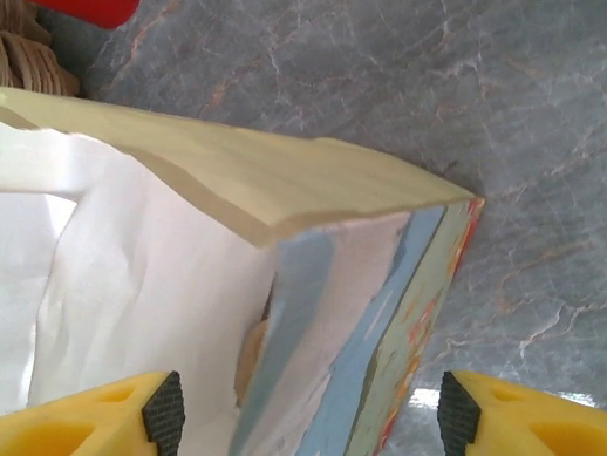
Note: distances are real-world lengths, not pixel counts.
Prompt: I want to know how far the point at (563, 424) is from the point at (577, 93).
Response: Approximately 26.8 cm.

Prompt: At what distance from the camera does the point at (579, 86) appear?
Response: That's 27.6 cm.

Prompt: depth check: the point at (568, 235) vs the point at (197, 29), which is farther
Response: My answer is the point at (197, 29).

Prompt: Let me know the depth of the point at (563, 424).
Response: Around 7.1 cm.

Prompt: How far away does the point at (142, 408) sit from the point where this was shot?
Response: Depth: 7.6 cm.

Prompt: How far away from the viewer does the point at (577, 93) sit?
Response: 27.7 cm from the camera.

